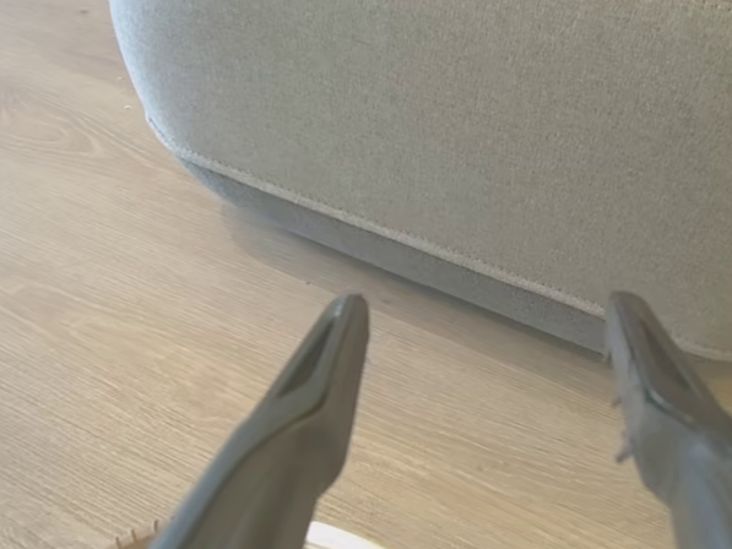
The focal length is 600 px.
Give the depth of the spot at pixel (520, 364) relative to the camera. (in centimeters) Roughly 52.9 cm from the viewpoint.
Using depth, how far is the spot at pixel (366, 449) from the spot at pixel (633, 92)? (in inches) That's roughly 13.0 in.
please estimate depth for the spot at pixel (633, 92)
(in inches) Roughly 11.8 in from the viewpoint.
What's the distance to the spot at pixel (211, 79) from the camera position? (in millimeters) Roughly 453 mm.
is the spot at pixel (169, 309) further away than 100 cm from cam Nope
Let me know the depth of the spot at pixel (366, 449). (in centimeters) About 48.6 cm.
